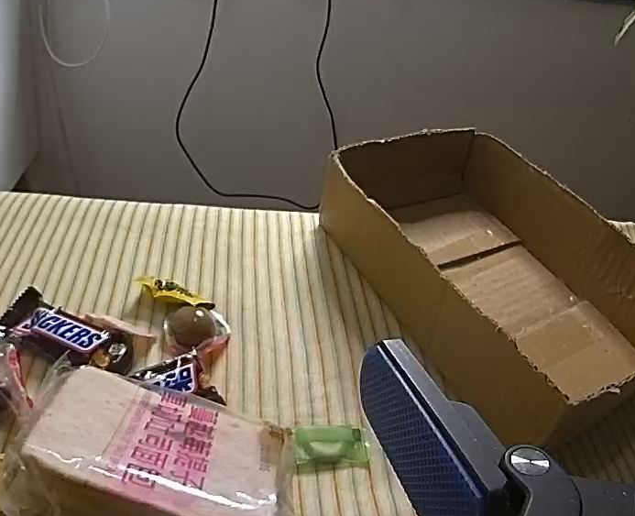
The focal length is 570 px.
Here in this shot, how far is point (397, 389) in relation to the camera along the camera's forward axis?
10.3 centimetres

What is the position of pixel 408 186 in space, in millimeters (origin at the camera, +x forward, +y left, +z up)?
(474, -79, 58)

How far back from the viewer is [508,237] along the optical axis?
0.466 meters

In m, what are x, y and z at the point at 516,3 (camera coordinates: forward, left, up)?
(0.679, -0.292, 0.324)

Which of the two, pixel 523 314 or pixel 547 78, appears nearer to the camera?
pixel 523 314

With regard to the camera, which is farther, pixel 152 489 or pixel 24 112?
pixel 24 112

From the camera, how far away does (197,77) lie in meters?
0.673

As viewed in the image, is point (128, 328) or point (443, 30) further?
point (443, 30)

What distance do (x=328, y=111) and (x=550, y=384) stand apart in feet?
1.798

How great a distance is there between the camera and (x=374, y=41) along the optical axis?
686 mm

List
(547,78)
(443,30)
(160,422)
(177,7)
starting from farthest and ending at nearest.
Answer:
1. (547,78)
2. (443,30)
3. (177,7)
4. (160,422)

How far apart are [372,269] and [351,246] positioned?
2.8cm

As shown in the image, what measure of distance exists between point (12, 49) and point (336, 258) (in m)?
0.475

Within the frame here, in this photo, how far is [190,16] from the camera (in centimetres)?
63.1

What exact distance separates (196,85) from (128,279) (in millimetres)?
396

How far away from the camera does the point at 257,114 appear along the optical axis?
71.5 cm

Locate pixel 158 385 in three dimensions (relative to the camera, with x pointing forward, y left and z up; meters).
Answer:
(0.253, 0.072, -0.061)

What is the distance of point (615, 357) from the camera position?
366 mm

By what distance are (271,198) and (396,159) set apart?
368mm

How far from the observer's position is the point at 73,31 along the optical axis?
0.617 m

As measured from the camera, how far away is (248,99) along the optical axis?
2.300 ft

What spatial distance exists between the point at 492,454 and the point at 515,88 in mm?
765

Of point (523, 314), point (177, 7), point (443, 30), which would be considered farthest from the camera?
point (443, 30)
